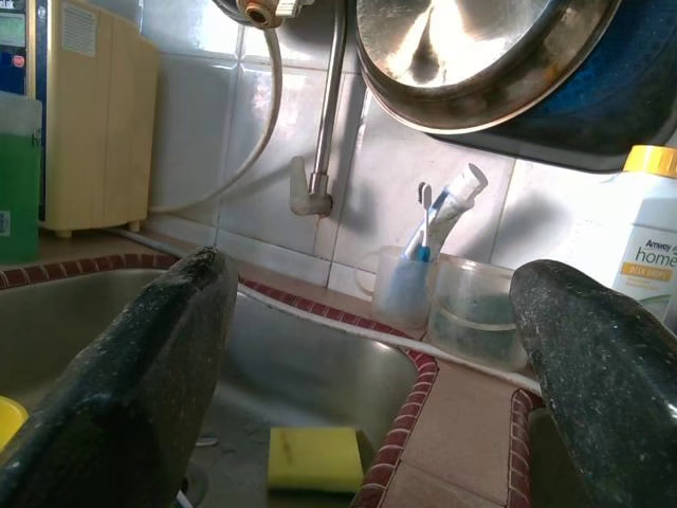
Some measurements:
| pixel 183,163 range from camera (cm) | 64.2 |
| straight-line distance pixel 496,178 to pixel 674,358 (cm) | 44.7 |
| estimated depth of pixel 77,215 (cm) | 53.4 |
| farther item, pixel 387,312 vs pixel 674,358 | pixel 387,312 |
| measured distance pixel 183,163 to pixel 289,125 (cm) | 18.6 |
